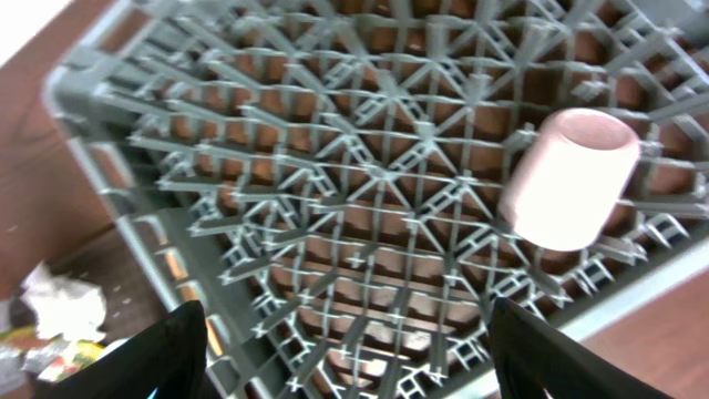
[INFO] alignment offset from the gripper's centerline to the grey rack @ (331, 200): left by 0.021 m; down by 0.083 m
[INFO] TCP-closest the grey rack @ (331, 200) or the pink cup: the pink cup
